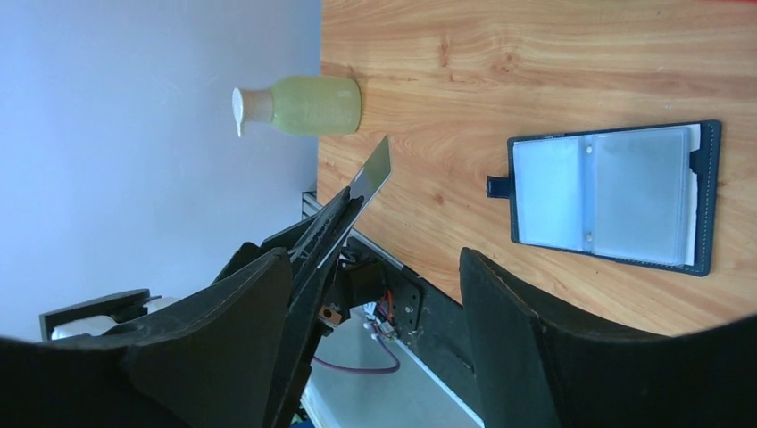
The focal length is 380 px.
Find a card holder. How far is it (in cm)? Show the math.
Position in the image: (613, 187)
Edge pixels: (596, 256), (606, 130)
Apparent size = √((606 − 596)² + (256 − 130)²) = 126 px
Actual size ≈ 10.0 cm
Distance from the camera = focal length × actual size ÷ apparent size = 380 × 10.0 ÷ 126 = 30.2 cm
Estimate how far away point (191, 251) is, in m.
0.732
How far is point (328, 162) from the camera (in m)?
0.713
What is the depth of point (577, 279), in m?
0.335
